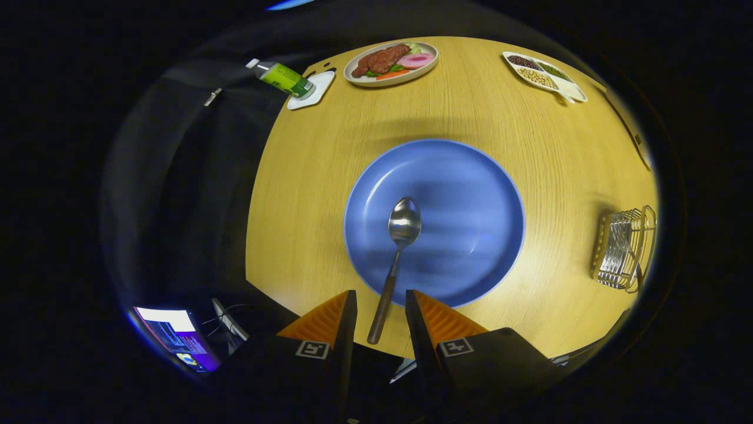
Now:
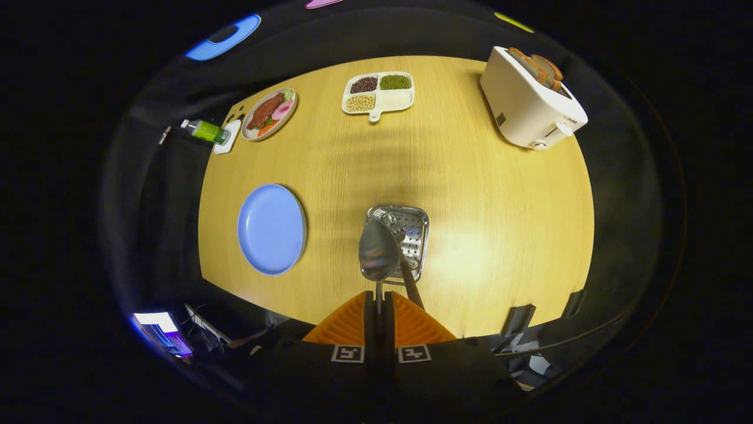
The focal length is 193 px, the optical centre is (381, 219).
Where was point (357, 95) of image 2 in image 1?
[525, 68]
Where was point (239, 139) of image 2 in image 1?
[336, 89]
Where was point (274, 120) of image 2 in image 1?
[405, 67]
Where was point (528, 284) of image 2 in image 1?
out of view
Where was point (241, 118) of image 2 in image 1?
[333, 70]
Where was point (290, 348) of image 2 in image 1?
on the gripper
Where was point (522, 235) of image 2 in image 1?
out of view
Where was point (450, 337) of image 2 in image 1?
on the gripper
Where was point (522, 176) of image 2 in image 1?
out of view
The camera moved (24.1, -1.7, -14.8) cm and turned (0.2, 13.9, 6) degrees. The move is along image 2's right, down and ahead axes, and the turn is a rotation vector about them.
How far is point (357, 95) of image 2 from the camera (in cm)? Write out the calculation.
Same point in image 1: (525, 68)
Lens distortion: too large to triangulate
Depth by eye ≈ 34.2 cm
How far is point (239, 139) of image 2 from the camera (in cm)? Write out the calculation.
Same point in image 1: (336, 89)
Lens distortion: too large to triangulate
Depth by eye ≈ 43.5 cm
